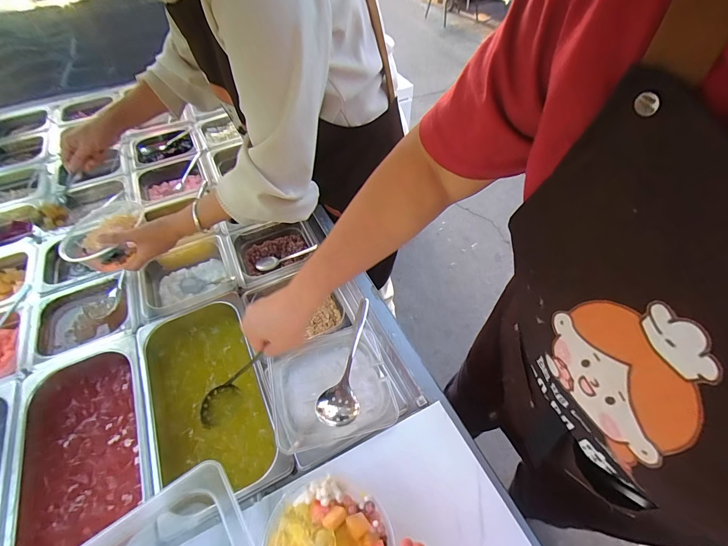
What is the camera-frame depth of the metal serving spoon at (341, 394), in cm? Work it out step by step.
Edge pixels: (368, 299), (317, 416)
Actual size across the view ≈ 20.5 cm
Apparent size = √((368 - 317)² + (416 - 299)²) = 128 px
Focal length ≈ 340 px
Distance from the camera = focal length × actual size / apparent size = 340 × 20.5 / 128 = 54.5 cm
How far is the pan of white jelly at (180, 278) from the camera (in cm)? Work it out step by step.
Edge pixels: (139, 299), (234, 267)
Actual size across the view ≈ 19.9 cm
Apparent size = √((234 - 139)² + (299 - 267)²) = 100 px
Distance from the camera = focal length × actual size / apparent size = 340 × 19.9 / 100 = 67.7 cm
